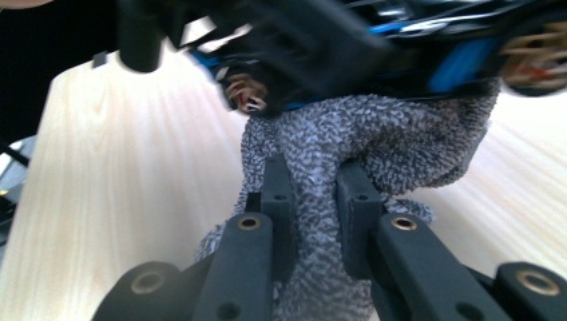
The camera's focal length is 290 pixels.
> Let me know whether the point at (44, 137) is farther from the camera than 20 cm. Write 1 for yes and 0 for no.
1
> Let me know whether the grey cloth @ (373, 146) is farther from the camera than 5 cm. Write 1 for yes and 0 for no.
1
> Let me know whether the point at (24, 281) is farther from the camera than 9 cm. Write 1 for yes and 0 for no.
1
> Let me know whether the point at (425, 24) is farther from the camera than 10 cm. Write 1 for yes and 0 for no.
0
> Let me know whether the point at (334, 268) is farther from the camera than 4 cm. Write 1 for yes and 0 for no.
1
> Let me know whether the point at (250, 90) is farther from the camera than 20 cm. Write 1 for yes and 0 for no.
0
